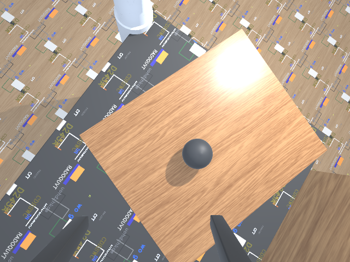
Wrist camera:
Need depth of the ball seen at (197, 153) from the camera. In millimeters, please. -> 402 millimeters from the camera.
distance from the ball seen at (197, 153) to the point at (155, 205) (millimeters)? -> Approximately 159 millimeters.
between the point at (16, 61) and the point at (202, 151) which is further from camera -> The point at (16, 61) lies farther out.
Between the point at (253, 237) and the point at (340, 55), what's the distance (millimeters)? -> I get 1516 millimeters.
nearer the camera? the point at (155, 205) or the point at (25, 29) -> Pretty sure it's the point at (155, 205).
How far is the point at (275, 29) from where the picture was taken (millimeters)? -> About 1318 millimeters from the camera.
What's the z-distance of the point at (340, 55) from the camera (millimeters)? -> 1362 millimeters.
